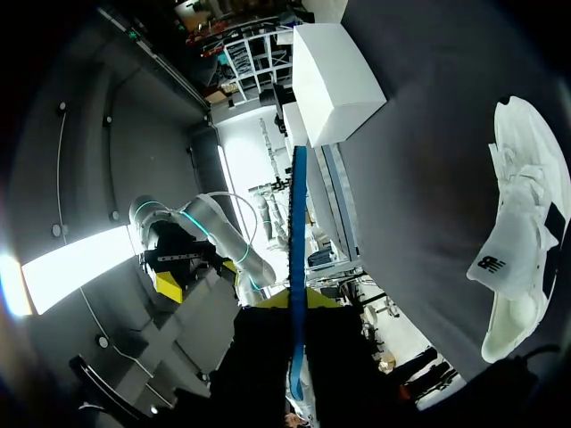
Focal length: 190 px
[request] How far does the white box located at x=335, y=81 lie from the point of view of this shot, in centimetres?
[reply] about 32 cm
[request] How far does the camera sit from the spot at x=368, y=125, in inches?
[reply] about 19 in
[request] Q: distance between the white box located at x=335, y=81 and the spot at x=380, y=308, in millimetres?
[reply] about 3395 mm
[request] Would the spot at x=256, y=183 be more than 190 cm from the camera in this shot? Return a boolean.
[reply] true
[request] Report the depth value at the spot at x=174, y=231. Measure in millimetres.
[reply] about 263 mm
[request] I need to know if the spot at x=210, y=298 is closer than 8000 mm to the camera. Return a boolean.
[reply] true
